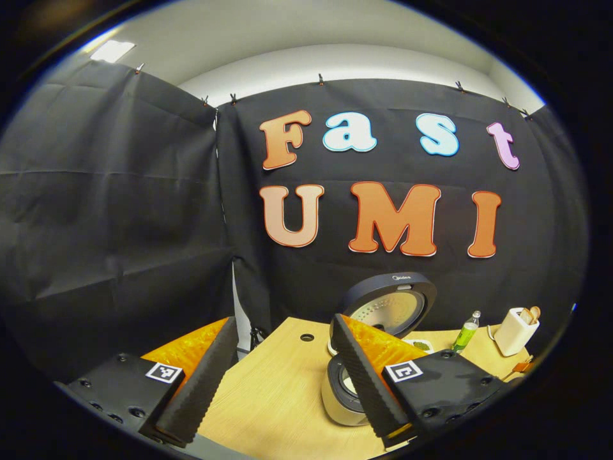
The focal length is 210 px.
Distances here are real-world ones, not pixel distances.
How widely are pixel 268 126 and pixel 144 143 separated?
0.61 meters

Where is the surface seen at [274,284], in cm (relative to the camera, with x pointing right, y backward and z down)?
(-17.0, -106.0, 33.6)

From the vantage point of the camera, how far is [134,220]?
0.53 meters

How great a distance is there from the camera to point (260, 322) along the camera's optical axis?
1111 millimetres

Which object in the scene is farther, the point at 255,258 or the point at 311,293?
the point at 255,258

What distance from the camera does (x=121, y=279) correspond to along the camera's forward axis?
0.45 m

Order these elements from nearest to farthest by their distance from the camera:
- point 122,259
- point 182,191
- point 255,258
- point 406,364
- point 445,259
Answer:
point 406,364, point 122,259, point 445,259, point 182,191, point 255,258

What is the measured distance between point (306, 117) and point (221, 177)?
56.9 centimetres

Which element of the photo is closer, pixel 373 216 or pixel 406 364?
pixel 406 364

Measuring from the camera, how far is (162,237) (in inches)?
25.87

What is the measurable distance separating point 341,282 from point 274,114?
0.98 metres

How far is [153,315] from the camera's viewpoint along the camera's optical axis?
0.55 meters

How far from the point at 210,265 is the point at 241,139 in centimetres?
77.9

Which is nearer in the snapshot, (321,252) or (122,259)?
(122,259)

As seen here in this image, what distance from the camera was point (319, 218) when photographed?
33.68 inches

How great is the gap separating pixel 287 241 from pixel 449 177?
794 mm

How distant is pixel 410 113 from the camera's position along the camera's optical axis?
0.69 m

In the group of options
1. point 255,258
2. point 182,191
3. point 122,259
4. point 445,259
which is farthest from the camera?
point 255,258

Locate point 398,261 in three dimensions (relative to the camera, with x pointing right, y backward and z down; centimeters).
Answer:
(37.3, -75.4, 14.0)

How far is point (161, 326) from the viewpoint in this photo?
58.1 centimetres

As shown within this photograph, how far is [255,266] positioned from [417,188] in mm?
911

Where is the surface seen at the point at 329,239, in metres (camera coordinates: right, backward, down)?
(0.095, -0.850, 0.044)

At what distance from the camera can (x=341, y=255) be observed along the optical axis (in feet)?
2.75
